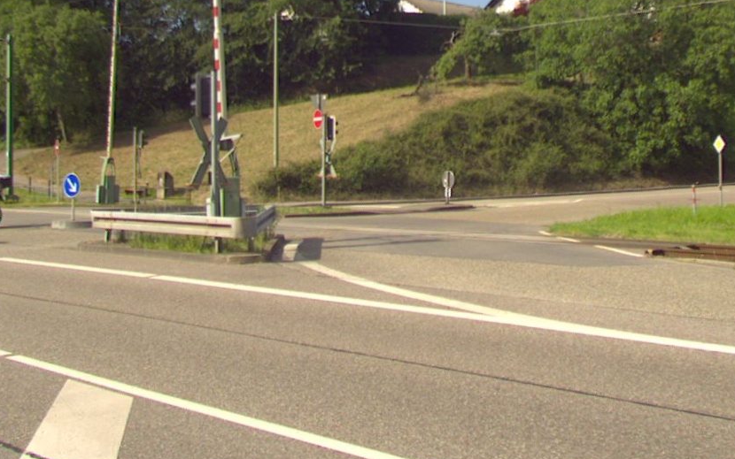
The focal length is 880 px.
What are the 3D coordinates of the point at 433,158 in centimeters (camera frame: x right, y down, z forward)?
(332, -349, 4432)

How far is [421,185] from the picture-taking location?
141 feet

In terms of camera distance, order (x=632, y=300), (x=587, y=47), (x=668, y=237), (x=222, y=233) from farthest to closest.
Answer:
(x=587, y=47) > (x=668, y=237) > (x=222, y=233) > (x=632, y=300)

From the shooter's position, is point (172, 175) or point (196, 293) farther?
point (172, 175)

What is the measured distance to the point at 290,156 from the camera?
146 feet

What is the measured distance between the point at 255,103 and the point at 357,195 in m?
21.4

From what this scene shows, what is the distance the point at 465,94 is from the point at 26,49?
25.7m

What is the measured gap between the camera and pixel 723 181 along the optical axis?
5435 cm

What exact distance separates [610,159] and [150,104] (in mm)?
31916

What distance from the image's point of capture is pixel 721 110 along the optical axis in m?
51.2

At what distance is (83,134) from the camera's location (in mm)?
61805

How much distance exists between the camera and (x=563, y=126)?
50075 millimetres

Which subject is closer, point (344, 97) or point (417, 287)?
point (417, 287)

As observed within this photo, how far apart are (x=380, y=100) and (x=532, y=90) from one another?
29.9 ft

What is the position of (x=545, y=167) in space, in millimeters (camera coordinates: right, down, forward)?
(9390, -3199, 46432)

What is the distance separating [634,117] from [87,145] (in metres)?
32.9

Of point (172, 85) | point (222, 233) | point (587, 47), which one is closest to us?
point (222, 233)

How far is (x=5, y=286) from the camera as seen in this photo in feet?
36.6

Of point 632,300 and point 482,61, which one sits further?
point 482,61

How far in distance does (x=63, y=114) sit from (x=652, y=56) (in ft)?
119

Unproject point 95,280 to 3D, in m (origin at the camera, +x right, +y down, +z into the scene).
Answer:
(-3.58, 0.64, 11.69)

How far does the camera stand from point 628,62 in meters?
50.1

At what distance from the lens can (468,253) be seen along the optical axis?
1437cm
